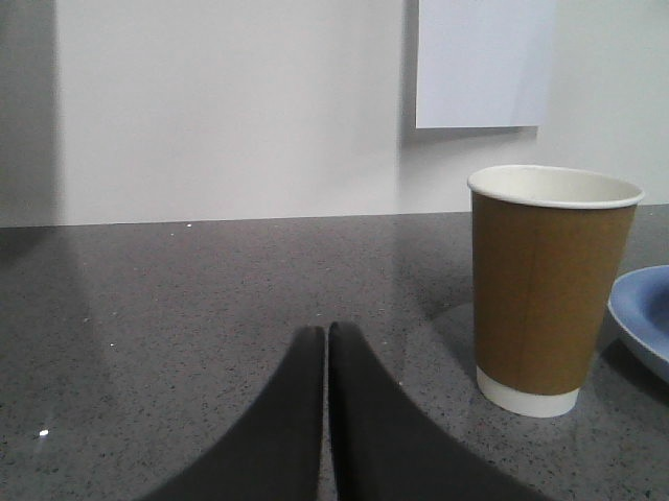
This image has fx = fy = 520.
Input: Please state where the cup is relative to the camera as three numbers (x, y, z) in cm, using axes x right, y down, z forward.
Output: (11.6, 2.9, 26.2)
